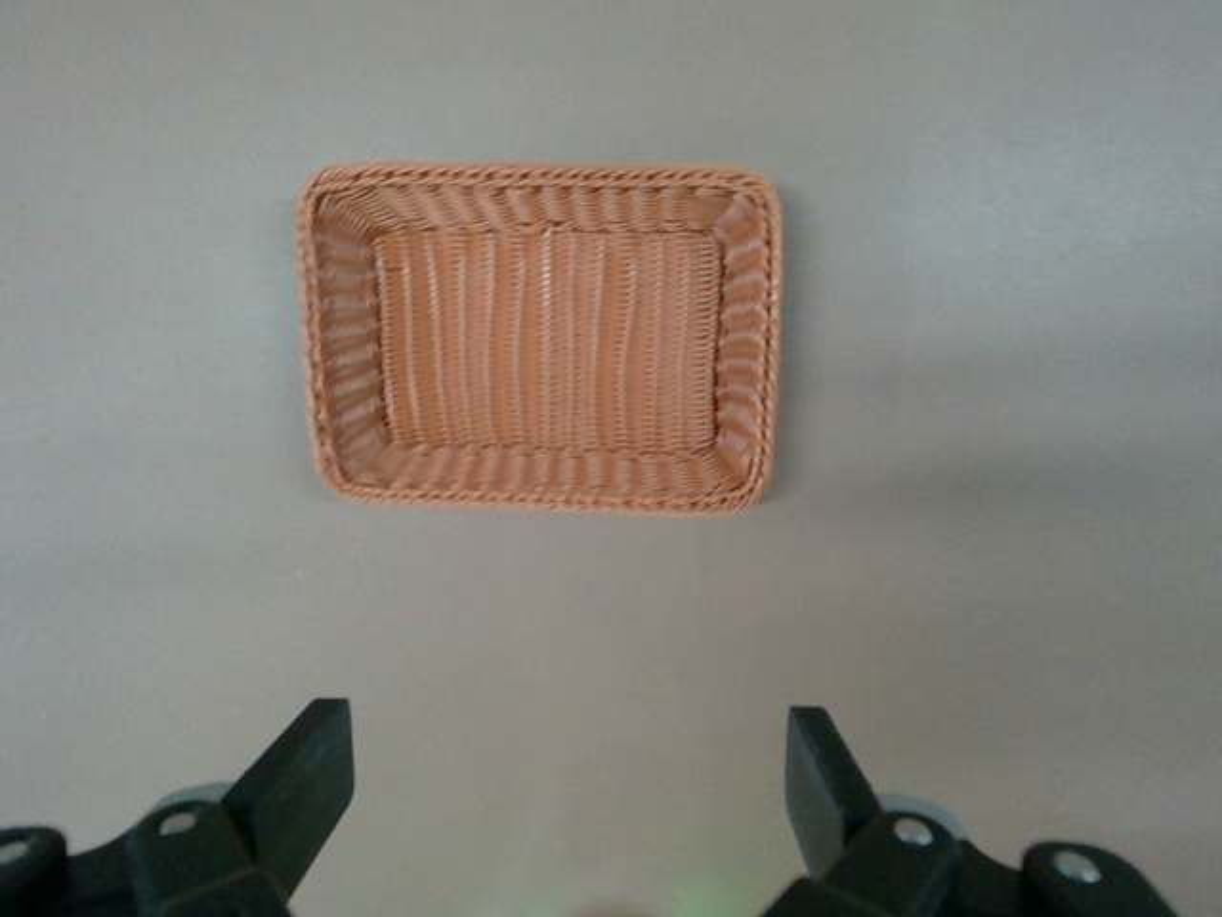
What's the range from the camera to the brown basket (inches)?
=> Around 23.2 inches.
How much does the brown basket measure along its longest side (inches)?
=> Around 13.5 inches.
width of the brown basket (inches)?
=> Around 9.6 inches.
